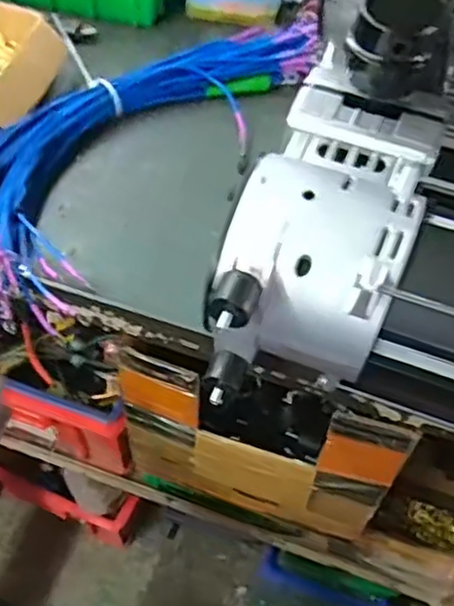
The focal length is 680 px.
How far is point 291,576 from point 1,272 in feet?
2.68

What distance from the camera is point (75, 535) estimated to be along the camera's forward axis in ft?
3.76

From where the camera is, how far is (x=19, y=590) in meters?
1.09

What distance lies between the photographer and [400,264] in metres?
0.41

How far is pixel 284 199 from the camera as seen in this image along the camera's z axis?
428mm

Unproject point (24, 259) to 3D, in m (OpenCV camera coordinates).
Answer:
(-0.164, -0.035, 0.549)

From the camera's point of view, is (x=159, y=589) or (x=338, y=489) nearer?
(x=338, y=489)

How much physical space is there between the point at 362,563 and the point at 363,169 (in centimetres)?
55.0

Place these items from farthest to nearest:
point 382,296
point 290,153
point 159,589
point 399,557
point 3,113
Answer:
point 159,589 > point 399,557 > point 3,113 > point 290,153 > point 382,296

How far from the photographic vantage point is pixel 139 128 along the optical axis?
65.2cm

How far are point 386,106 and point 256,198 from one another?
5.13 inches

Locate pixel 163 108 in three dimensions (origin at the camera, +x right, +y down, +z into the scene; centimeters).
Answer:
(-6.1, -17.8, 66.1)

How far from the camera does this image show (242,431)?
0.67 metres

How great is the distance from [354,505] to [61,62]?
51.7 cm

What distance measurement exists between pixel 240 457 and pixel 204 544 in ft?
1.89

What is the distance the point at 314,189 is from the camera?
1.415 feet

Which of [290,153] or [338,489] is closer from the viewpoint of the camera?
[290,153]

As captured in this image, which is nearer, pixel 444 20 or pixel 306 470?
pixel 444 20

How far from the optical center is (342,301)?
0.41 m

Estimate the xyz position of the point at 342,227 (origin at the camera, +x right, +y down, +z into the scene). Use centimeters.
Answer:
(6.7, -4.3, 42.0)

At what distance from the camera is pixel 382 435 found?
0.57m

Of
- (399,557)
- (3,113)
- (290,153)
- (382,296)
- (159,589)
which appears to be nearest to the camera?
(382,296)

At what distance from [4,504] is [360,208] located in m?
0.97
